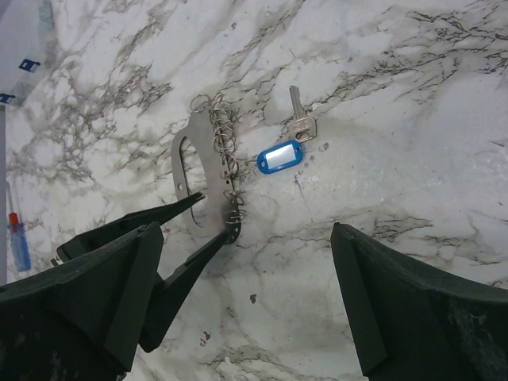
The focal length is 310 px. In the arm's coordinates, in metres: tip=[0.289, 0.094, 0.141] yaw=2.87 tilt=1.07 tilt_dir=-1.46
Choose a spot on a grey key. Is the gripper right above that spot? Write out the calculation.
Grey key: at (302, 127)
Spot straight below the gripper: (339, 226)
Offset right in the image ≈ -0.028 m
Offset up in the image ≈ 0.086 m
Image right, in the arm's axes = (cos(yaw), sin(yaw)) = (cos(2.87), sin(2.87)) = (-0.963, 0.268)
Image up, in the arm's axes = (-sin(yaw), cos(yaw)) = (-0.268, -0.963)
Move = offset right × image right + offset up × image up = -0.028 × (-0.963, 0.268) + 0.086 × (-0.268, -0.963) = (0.004, -0.090) m
New position = tip + move = (0.289, 0.094) + (0.004, -0.090) = (0.293, 0.004) m
Distance to move = √(0.004² + (-0.090)²) = 0.090 m
Lined up (within 0.02 m)? 0.090 ≥ 0.02, so no
